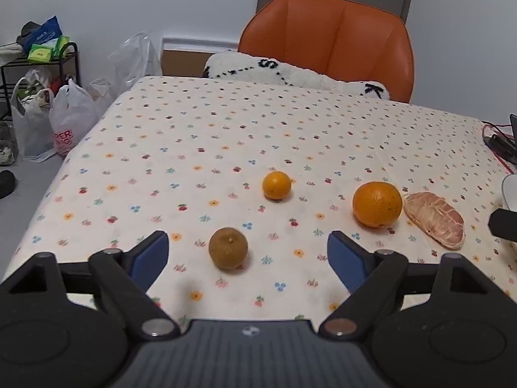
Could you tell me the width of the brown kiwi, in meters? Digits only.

0.026

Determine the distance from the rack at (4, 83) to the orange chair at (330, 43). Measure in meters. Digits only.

1.981

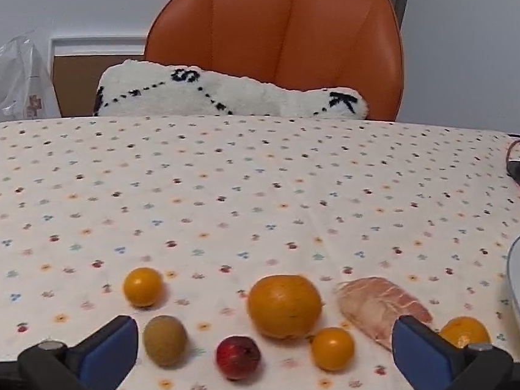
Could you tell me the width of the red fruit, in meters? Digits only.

0.025

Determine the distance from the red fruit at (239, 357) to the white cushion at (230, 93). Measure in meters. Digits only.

0.596

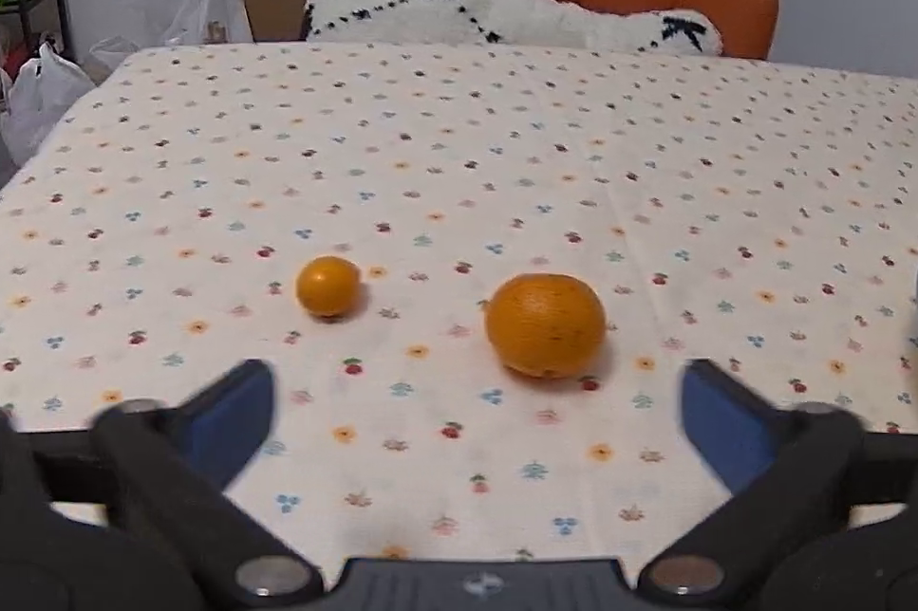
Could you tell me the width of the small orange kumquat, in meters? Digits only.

0.026

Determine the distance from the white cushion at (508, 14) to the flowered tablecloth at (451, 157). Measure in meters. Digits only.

0.417

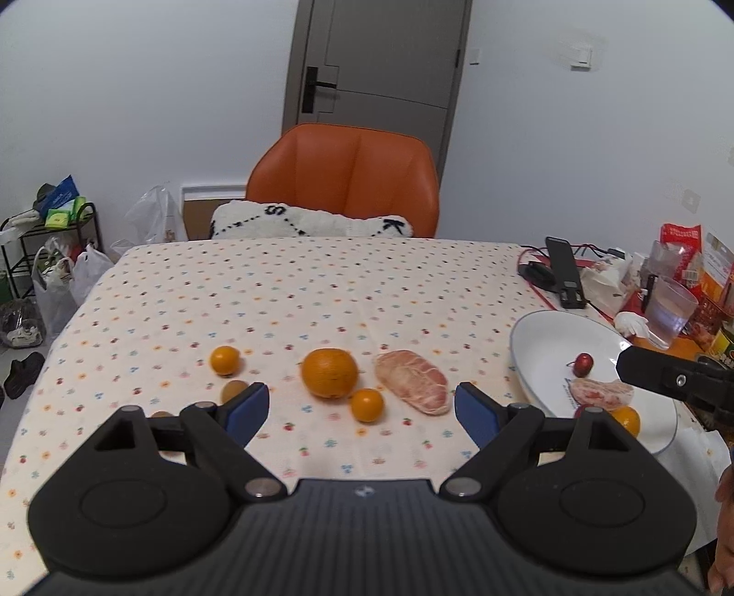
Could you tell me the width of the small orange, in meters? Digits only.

0.025

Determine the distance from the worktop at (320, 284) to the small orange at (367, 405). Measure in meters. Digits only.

0.202

